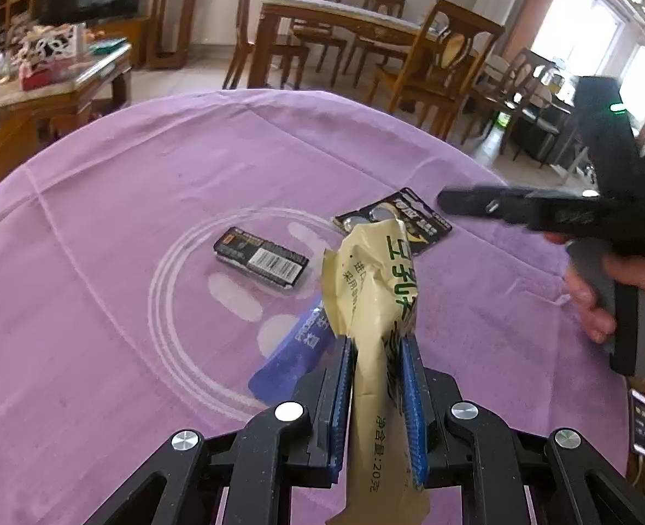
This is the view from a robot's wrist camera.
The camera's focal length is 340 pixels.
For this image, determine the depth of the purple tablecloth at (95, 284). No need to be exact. About 17cm
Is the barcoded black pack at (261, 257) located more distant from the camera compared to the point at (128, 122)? No
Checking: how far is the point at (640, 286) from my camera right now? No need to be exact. About 13cm
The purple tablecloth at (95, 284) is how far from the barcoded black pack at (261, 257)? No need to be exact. About 11cm
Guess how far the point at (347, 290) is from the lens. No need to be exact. About 14cm
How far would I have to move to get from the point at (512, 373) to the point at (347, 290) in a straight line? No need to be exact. About 13cm
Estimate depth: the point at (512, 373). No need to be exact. About 18cm
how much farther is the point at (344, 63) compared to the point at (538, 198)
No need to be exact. About 272cm
